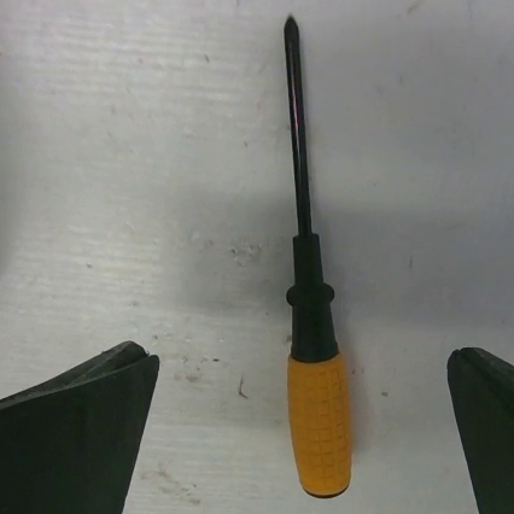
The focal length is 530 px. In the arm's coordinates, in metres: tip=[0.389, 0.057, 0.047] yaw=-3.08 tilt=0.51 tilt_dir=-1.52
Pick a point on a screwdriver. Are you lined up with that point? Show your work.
Screwdriver: pixel (319, 385)
Going straight down, the gripper lands at: (299, 310)
Gap right in the picture ≈ 0.007 m
Gap up in the picture ≈ -0.024 m
Picture right, in the arm's axes = (cos(yaw), sin(yaw)) = (cos(-3.08), sin(-3.08)) = (-0.998, -0.062)
Picture up, in the arm's axes = (-sin(yaw), cos(yaw)) = (0.062, -0.998)
Move = gap right × picture right + gap up × picture up = 0.007 × (-0.998, -0.062) + (-0.024) × (0.062, -0.998) = (-0.008, 0.024) m
Target = tip + move = (0.389, 0.057) + (-0.008, 0.024) = (0.381, 0.081) m
Distance to move = √((-0.008)² + 0.024²) = 0.025 m
Lined up (within 0.02 m)? 0.025 ≥ 0.02, so no
